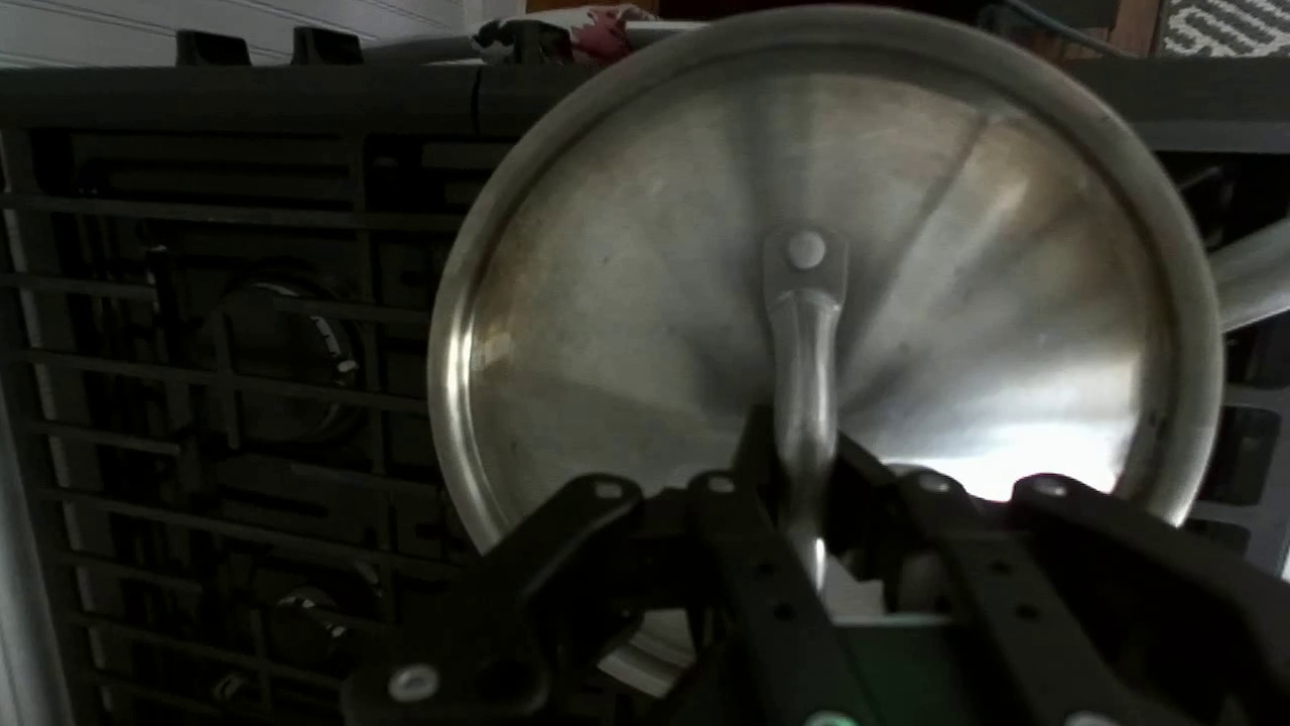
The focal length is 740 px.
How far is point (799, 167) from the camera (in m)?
0.176
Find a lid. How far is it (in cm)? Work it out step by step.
Position in the image: (853, 122)
Edges: (442, 285), (1202, 255)
Apparent span = √((1202 − 442)² + (285 − 255)²) = 761 px
Real span ≈ 17.8 cm
Depth = focal length × real span ÷ apparent span = 740 × 17.8 ÷ 761 = 17.3 cm
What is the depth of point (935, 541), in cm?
10.8
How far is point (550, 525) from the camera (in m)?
0.113
